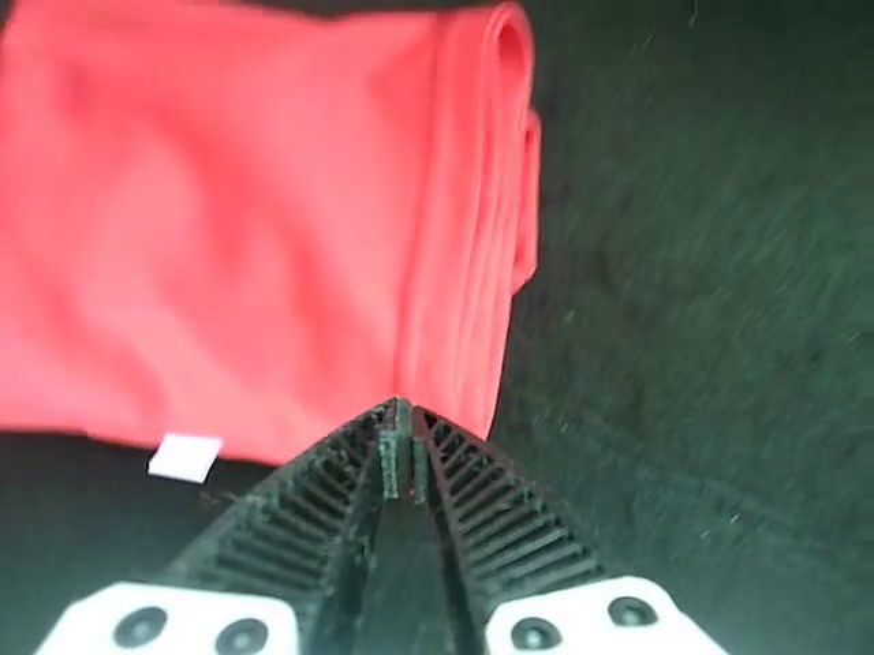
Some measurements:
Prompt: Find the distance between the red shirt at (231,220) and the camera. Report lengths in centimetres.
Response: 21.5 cm, roughly.

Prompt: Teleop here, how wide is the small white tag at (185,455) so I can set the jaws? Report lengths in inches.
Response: Roughly 0.8 in.

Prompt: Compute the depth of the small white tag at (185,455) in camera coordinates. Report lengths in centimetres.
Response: About 21.3 cm.

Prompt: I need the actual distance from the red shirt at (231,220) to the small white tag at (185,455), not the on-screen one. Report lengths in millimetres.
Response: Just about 82 mm.

